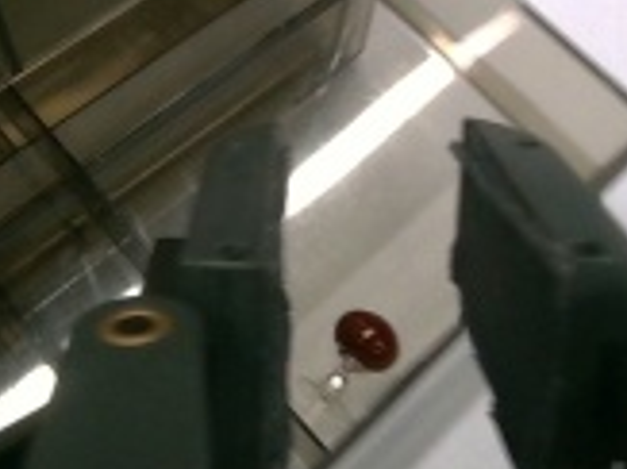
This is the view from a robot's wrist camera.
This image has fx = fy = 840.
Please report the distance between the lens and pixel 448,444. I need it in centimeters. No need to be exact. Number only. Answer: 17
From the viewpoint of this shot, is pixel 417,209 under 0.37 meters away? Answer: yes
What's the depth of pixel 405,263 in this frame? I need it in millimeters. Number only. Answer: 186
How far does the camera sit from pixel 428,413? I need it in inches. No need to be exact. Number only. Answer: 7
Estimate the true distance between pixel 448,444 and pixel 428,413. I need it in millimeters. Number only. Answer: 7
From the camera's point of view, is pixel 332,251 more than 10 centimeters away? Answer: yes
